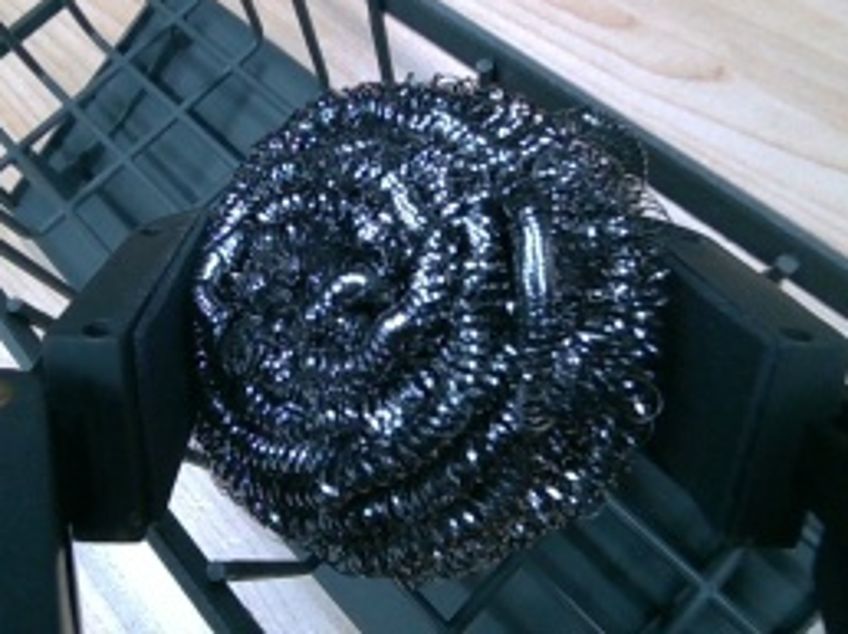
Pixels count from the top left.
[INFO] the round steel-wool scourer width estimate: 2 inches
